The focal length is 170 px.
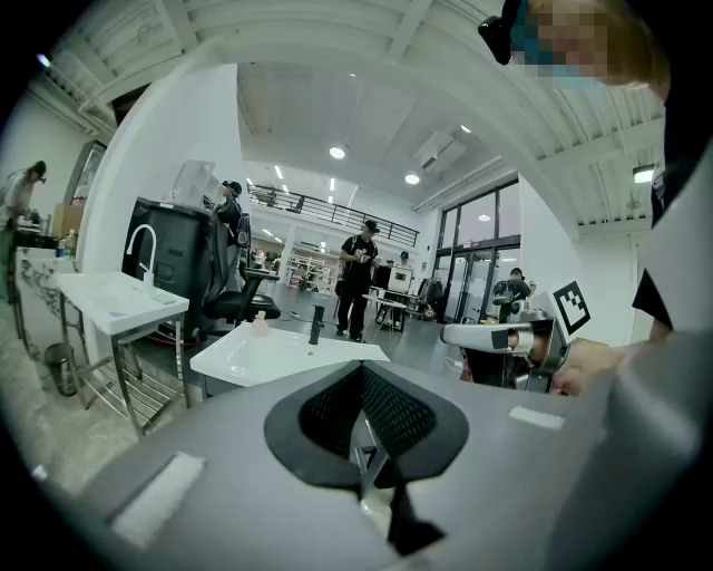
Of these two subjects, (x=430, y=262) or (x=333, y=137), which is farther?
(x=430, y=262)

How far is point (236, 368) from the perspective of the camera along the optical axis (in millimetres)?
405

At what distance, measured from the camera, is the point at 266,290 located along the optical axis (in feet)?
13.172

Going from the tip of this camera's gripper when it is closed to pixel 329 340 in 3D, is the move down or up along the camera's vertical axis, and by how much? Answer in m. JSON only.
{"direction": "down", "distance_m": 0.243}

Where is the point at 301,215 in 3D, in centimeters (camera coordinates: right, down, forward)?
(-206.9, -232.2, 559.9)

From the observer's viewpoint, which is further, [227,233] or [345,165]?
[345,165]

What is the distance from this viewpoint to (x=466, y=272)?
15.323 ft

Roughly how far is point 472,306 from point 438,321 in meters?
1.286

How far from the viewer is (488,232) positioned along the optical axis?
4.076 m

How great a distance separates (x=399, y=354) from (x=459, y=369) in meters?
0.829

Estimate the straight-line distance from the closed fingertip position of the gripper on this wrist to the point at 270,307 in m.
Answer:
1.235

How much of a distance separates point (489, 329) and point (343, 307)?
2204mm

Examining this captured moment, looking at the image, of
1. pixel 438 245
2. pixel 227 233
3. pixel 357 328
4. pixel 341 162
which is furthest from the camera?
pixel 438 245

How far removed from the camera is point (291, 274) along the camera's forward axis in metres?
5.534

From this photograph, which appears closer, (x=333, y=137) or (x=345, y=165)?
(x=333, y=137)

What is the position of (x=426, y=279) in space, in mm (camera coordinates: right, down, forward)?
(2357, -53, 5706)

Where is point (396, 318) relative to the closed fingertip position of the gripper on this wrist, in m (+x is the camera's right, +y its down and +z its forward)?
(0.722, 0.696, 3.152)

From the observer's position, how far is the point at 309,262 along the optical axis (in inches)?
223.59

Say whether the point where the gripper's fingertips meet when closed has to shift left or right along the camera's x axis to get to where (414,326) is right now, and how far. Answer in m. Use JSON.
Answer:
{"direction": "right", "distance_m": 1.368}

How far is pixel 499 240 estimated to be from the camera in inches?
145.02

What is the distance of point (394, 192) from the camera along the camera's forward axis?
627.4 centimetres

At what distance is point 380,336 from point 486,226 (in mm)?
4507

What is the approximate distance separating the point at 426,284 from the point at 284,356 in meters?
5.623

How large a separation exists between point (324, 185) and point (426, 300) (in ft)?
18.923

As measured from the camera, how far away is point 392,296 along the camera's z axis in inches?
131.68

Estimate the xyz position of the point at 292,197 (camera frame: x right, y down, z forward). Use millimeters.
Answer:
(-2557, -3170, 5797)

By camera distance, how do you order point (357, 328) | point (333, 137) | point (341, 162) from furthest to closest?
point (341, 162) > point (333, 137) > point (357, 328)
